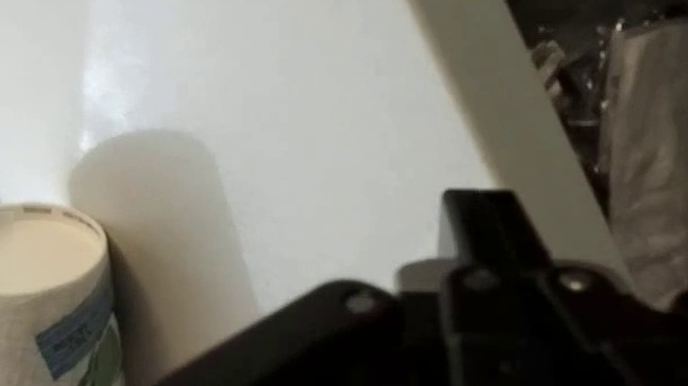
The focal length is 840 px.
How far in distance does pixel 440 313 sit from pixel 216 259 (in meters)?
0.17

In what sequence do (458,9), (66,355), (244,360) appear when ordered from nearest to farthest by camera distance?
1. (244,360)
2. (458,9)
3. (66,355)

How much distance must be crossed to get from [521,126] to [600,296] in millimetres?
92

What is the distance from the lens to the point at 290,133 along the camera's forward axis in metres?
0.23

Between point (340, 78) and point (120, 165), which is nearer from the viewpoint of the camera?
point (340, 78)

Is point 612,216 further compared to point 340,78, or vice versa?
point 612,216

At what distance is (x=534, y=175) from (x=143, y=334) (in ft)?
0.63

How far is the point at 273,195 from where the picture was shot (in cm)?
25.2

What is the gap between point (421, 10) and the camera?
0.632ft

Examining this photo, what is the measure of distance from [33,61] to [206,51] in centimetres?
9.1

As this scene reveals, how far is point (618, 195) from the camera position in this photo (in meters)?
0.26

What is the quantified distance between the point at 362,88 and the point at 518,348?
4.61 inches

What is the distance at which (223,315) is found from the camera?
29.7cm

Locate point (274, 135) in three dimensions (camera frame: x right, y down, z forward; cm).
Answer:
(-2.0, -1.7, 23.8)

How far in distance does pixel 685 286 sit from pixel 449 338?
200mm

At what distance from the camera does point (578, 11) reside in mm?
297

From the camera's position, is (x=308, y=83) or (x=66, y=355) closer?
(x=308, y=83)

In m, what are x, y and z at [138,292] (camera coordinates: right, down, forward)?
(-0.080, 0.039, 0.325)

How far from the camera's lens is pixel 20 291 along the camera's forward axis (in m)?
0.28

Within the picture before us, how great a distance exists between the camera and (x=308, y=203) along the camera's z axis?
0.801 feet

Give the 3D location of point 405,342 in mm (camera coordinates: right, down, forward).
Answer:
(9, 22, 124)

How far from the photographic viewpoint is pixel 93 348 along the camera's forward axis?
11.94 inches

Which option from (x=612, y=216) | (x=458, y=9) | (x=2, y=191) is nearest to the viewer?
(x=458, y=9)
